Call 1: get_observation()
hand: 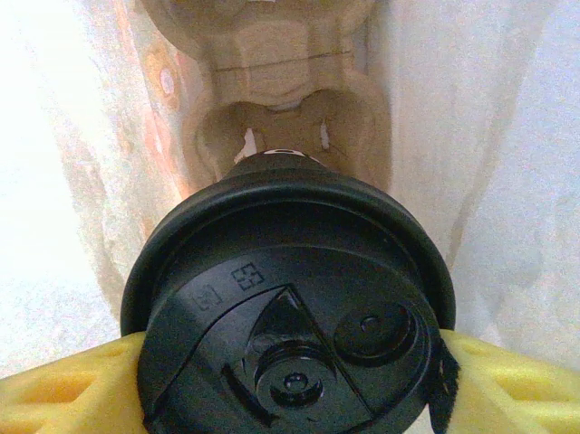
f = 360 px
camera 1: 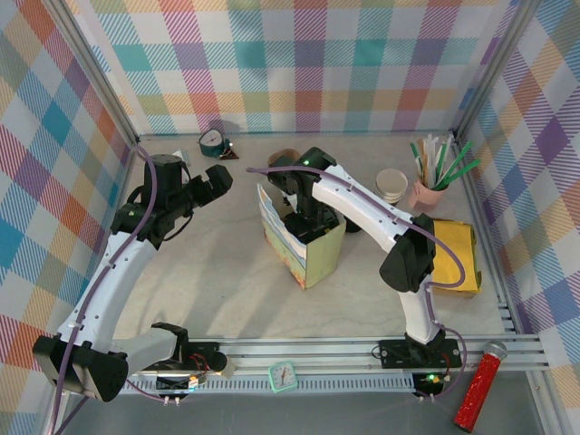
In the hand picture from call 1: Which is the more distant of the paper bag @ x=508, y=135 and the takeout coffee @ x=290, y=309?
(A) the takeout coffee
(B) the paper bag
(B)
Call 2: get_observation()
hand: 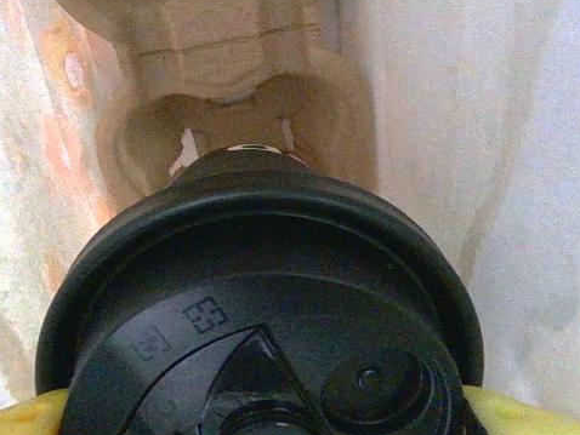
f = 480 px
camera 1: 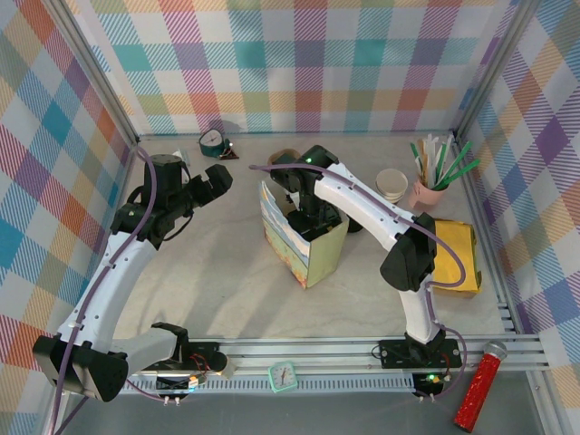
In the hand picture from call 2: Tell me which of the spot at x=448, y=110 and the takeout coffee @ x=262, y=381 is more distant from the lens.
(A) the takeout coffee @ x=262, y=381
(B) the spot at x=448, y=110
(B)
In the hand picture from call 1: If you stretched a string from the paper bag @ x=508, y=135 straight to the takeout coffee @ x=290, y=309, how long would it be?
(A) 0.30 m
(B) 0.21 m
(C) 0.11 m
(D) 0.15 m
(B)
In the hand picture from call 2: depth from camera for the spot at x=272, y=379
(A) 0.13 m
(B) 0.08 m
(B)
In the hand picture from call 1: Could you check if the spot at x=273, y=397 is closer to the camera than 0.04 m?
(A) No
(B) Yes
(A)
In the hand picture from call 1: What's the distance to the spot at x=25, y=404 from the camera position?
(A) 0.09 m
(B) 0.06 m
(B)
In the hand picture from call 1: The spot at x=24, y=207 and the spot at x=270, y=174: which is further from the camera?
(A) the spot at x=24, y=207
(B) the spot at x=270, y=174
(A)
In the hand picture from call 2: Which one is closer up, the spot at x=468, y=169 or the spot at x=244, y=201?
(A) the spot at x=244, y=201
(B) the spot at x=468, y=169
(A)
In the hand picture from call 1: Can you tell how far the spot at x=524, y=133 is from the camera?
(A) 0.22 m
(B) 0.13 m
(A)
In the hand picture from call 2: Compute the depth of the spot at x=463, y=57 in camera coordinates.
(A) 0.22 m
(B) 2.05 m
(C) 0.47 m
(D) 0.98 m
(A)
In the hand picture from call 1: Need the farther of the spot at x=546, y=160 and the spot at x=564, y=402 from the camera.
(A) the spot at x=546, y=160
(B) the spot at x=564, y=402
(A)
